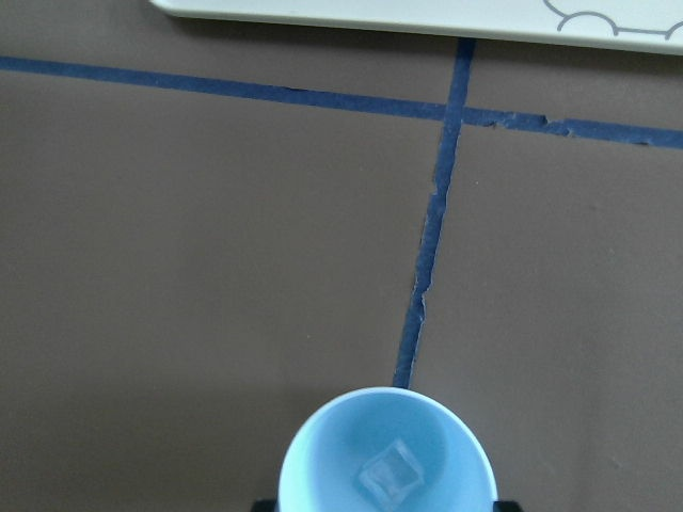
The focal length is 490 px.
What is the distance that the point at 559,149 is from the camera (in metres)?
0.261

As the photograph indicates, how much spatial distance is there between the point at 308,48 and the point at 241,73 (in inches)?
1.74

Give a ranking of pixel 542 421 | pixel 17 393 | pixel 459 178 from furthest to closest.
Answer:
pixel 17 393 → pixel 459 178 → pixel 542 421

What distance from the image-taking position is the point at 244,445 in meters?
0.269

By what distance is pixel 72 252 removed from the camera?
0.308 m

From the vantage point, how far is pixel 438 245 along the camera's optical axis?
10.47 inches

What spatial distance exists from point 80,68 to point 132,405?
22.2cm

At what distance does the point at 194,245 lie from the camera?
293 mm

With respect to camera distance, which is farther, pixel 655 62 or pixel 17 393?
pixel 17 393

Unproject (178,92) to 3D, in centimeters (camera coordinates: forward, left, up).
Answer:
(31.1, 10.3, 10.2)

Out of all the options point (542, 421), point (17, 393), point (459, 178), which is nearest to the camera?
point (542, 421)

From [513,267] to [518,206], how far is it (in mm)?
33

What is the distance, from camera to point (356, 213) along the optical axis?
0.909 feet

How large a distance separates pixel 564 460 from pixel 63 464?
0.276 meters

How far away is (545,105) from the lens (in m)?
0.266

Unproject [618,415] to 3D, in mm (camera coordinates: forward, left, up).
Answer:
(238, -133, -78)

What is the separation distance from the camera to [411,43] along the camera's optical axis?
0.938ft

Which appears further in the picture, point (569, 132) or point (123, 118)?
point (123, 118)

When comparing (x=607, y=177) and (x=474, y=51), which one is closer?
(x=607, y=177)

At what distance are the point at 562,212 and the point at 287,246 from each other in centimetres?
14.9

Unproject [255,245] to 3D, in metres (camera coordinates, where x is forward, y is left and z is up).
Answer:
(0.286, 0.050, 0.005)

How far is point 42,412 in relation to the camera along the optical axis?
0.295 meters

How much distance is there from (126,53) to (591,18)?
282mm
